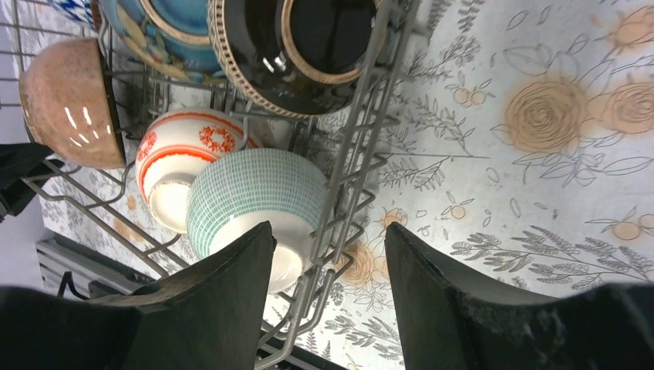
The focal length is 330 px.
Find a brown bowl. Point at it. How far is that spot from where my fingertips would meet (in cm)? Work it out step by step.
Where the fingertips would meet: pixel (328, 230), depth ≈ 14.9 cm
Brown bowl: pixel (64, 85), depth ≈ 30.6 cm
Ahead = object depth - fingertip depth = 30.6 - 14.9 = 15.7 cm
Right of the fingertips ≈ -24.6 cm
Down from the fingertips ≈ -11.5 cm
Distance = √(ahead² + right² + down²) = √(15.7² + (-24.6)² + (-11.5)²) = 31.4 cm
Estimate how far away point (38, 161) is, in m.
0.371
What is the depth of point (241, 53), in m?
0.167
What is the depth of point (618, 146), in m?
0.179
